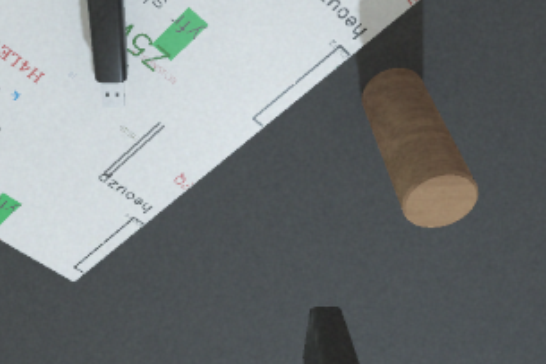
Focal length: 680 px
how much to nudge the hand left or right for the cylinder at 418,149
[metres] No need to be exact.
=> 0.11 metres right
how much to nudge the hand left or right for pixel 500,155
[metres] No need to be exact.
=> 0.17 metres right
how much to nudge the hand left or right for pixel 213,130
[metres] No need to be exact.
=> 0.04 metres right
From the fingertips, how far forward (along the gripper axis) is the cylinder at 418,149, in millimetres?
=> 98 millimetres
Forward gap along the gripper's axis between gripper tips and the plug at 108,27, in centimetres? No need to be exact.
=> 12 centimetres
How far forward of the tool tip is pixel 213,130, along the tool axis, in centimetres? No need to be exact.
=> 13 centimetres
